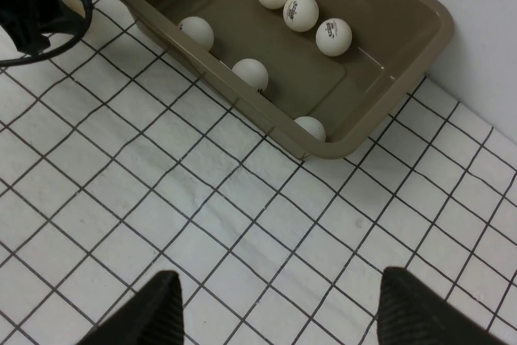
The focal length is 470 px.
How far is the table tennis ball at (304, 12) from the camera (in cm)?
53.7
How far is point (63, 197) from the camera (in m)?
0.439
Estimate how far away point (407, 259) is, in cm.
47.8
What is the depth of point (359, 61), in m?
0.553
